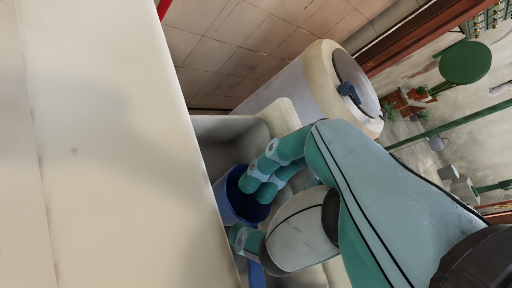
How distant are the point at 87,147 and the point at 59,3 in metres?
0.053

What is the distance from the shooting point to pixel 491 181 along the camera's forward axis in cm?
415.7

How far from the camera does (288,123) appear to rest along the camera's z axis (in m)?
0.221

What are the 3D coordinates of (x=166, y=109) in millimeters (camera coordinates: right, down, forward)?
(-35, -13, 94)

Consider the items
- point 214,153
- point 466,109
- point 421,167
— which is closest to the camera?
point 214,153

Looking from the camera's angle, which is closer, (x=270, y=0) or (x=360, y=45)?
(x=270, y=0)

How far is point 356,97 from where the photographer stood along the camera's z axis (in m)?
0.587

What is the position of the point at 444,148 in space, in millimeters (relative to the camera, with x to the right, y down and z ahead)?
(3311, 79, 4292)

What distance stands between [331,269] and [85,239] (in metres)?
0.193

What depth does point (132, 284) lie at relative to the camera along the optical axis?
0.065 meters

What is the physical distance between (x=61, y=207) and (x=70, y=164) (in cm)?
1.2

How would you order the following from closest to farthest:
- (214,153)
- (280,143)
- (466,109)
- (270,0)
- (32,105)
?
(32,105)
(280,143)
(214,153)
(270,0)
(466,109)

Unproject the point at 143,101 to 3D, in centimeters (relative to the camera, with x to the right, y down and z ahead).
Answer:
(-4.1, -1.6, 8.9)

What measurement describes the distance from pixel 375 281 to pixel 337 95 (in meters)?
0.597

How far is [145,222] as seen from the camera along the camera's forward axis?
7.3 cm

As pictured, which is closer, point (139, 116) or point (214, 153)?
point (139, 116)

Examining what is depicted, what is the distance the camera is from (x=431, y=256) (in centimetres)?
6.1

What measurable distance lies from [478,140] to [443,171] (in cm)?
105.0

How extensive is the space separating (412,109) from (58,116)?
179.37 inches

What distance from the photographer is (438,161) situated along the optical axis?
440.6 cm

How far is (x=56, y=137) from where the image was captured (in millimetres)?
67

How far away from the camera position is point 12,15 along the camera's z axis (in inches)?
2.81

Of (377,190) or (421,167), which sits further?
(421,167)
